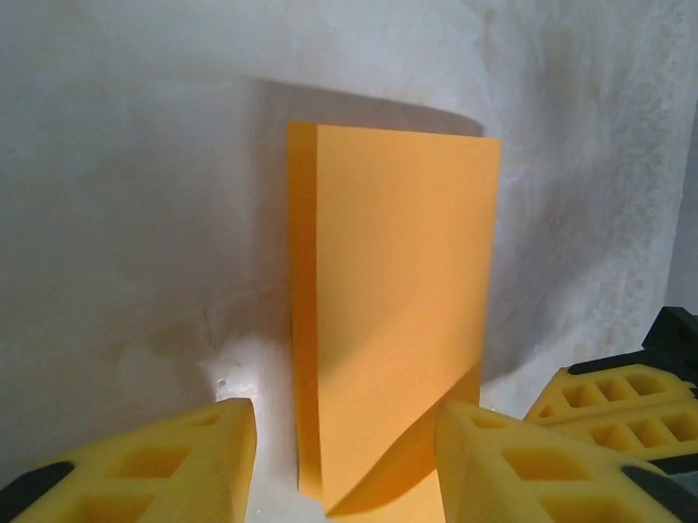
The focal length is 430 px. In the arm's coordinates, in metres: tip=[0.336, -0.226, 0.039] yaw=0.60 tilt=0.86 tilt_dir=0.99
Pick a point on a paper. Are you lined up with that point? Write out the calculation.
Paper: at (390, 207)
Where the gripper would land if lowered straight down: (294, 396)
Gap right in the image ≈ 0.029 m
Gap up in the image ≈ 0.046 m
Image right, in the arm's axes = (cos(yaw), sin(yaw)) = (cos(0.60), sin(0.60)) = (0.825, 0.565)
Image up, in the arm's axes = (-sin(yaw), cos(yaw)) = (-0.565, 0.825)
Move = gap right * image right + gap up * image up = 0.029 * (0.825, 0.565) + 0.046 * (-0.565, 0.825) = (-0.002, 0.054) m
Goal = tip + move = (0.336, -0.226) + (-0.002, 0.054) = (0.334, -0.172) m
Distance to move = sqrt((-0.002)^2 + 0.054^2) = 0.054 m
Lined up (within 0.02 m)? 0.054 >= 0.02, so no
